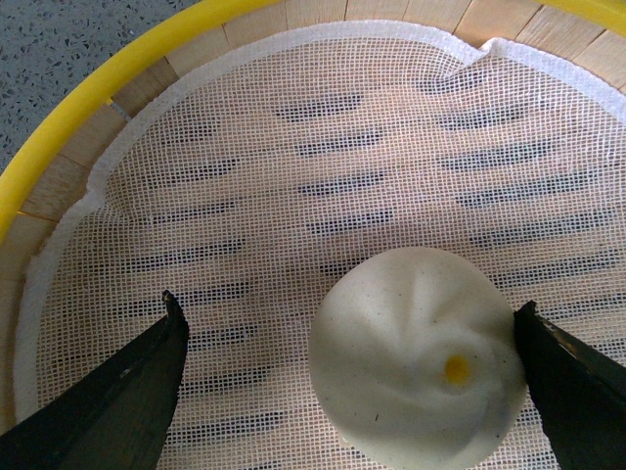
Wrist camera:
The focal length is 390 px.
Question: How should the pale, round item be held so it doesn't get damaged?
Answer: Gently, without squeezing hard

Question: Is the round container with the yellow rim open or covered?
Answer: Open, with no lid on

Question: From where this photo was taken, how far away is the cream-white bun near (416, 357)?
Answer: 3.3 inches

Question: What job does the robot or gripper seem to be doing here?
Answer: It seems to be picking up or placing a bun in a cloth-lined steamer basket.

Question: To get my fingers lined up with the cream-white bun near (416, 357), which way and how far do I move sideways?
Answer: right by 0.5 inches

